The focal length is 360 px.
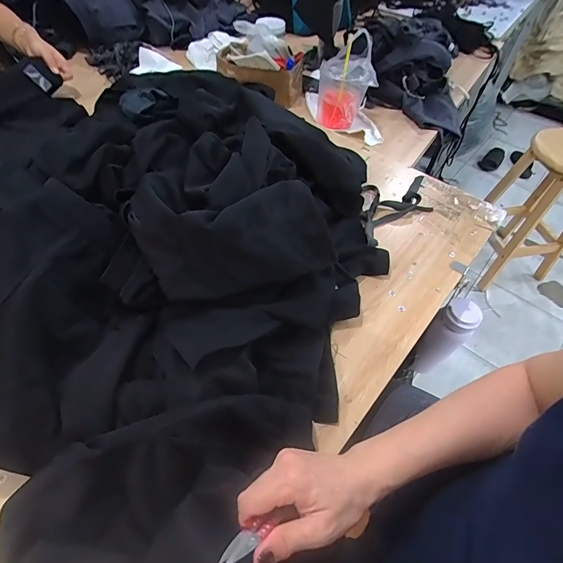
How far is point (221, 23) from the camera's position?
3.904ft

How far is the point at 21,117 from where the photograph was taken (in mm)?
810

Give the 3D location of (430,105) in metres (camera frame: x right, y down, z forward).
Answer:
(0.410, -0.484, 0.979)

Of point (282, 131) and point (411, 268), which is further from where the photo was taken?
point (411, 268)

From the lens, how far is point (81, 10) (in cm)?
102.6

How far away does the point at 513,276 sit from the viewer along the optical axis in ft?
5.246

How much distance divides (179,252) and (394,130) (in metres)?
0.788

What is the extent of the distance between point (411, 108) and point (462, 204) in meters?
0.413

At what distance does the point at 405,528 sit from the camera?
0.354 meters

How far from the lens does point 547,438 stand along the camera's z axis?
0.235 m

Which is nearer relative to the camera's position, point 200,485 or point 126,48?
point 200,485

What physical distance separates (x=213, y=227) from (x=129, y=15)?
108.8 cm

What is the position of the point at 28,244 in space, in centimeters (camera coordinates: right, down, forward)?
(-28.3, -4.1, 39.7)

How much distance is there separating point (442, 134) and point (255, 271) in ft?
2.693

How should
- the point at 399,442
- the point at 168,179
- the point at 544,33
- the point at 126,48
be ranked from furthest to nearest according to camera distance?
the point at 544,33
the point at 126,48
the point at 168,179
the point at 399,442

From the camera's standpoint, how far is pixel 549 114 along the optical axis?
209.4cm

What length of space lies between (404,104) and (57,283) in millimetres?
989

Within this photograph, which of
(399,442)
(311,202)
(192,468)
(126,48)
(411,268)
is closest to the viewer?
(399,442)

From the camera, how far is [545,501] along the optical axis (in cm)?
21.5

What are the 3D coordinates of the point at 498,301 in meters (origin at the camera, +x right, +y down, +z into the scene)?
(0.917, 0.085, 1.504)

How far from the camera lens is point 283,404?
17.05 inches

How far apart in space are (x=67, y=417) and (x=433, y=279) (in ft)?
1.843
